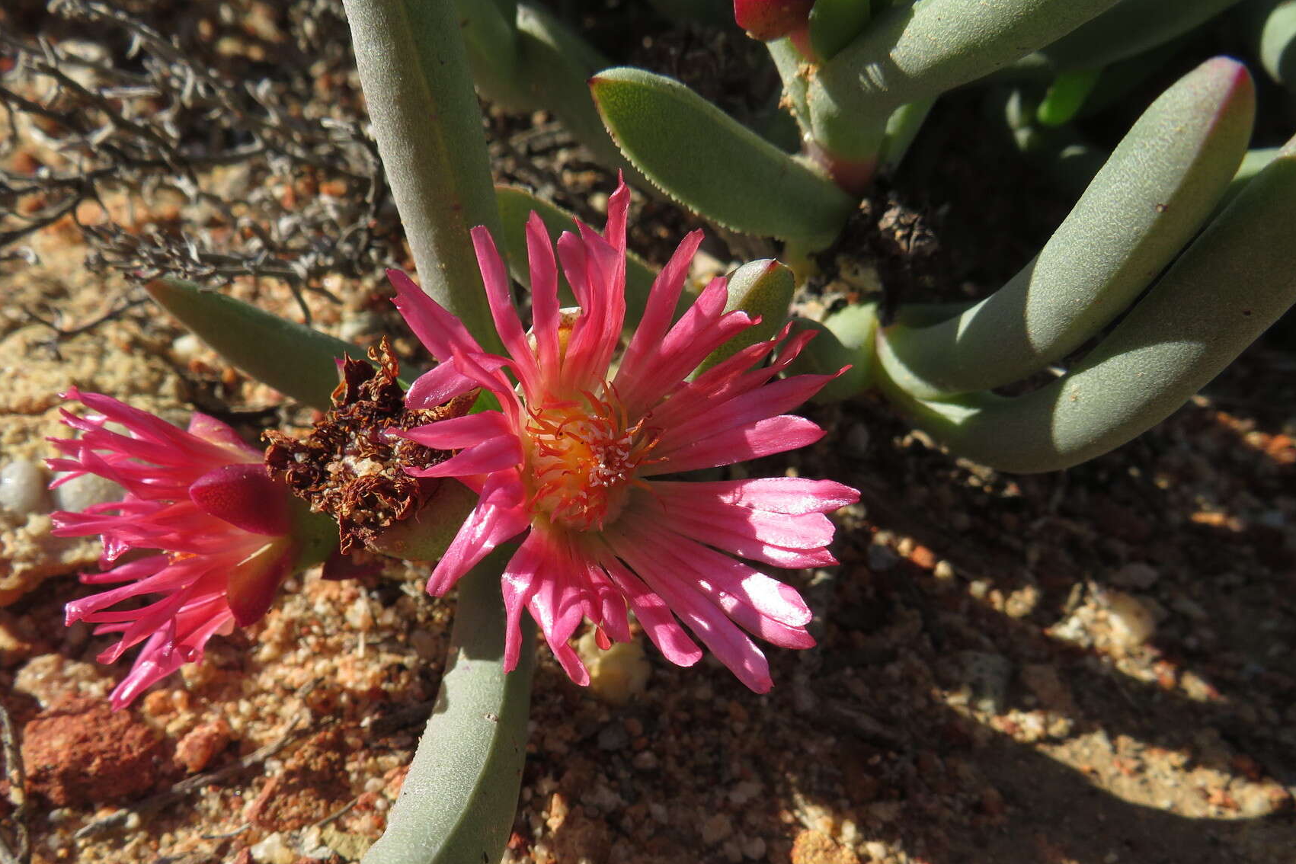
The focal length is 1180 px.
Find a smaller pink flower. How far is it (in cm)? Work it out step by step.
Location: (177, 532)
Endpoints: (132, 408), (211, 635)
Size in pixels = √((211 - 132)² + (635 - 408)²) = 240 px
Actual size ≈ 2.1 cm
Depth = focal length · actual size / size in pixels = 1180 · 2.1 / 240 = 10.3 cm
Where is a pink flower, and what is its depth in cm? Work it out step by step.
Location: (624, 452)
Endpoints: (475, 232), (769, 682)
Size in pixels = √((769 - 475)² + (682 - 232)²) = 538 px
Actual size ≈ 4.5 cm
Depth = focal length · actual size / size in pixels = 1180 · 4.5 / 538 = 9.9 cm
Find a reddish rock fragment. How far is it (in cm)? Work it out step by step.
Location: (91, 753)
Endpoints: (22, 749), (165, 756)
Size in pixels = √((165 - 22)² + (756 - 749)²) = 143 px
Actual size ≈ 1.5 cm
Depth = focal length · actual size / size in pixels = 1180 · 1.5 / 143 = 12.4 cm
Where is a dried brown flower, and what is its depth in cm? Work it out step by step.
Location: (362, 452)
Endpoints: (342, 552), (388, 340)
Size in pixels = √((388 - 342)² + (552 - 340)²) = 217 px
Actual size ≈ 1.8 cm
Depth = focal length · actual size / size in pixels = 1180 · 1.8 / 217 = 9.8 cm
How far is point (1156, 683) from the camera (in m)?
0.13
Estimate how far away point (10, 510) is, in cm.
13.3
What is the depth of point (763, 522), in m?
0.10
